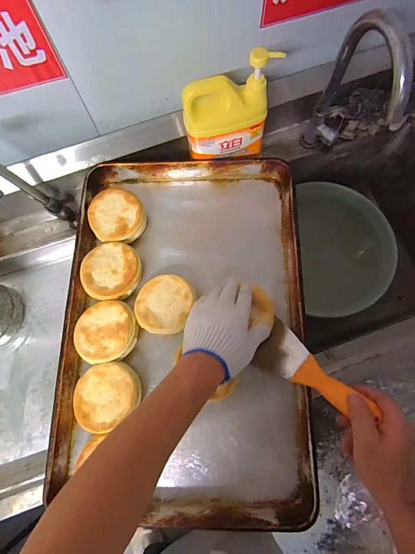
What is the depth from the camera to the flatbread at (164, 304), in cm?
54.6
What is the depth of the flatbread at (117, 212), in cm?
59.5
